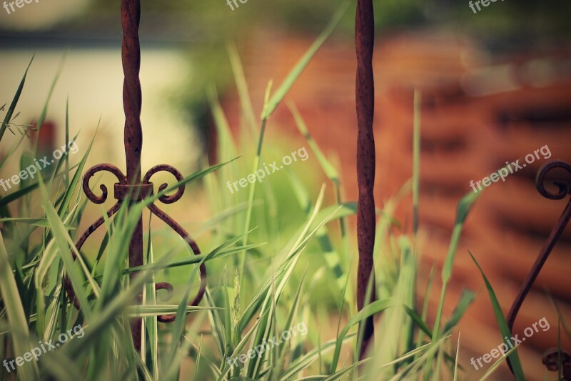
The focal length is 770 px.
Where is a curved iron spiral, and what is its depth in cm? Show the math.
Location: (152, 209)
Opposite edges: (103, 164), (192, 305)
Size in the image = √((192 - 103)² + (305 - 164)²) = 167 px
Real size ≈ 11.5 cm
Distance from the camera = focal length × real size / size in the image = 770 × 11.5 / 167 = 53.0 cm
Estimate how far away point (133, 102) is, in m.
0.533
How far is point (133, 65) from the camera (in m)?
0.529
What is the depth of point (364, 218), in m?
0.540
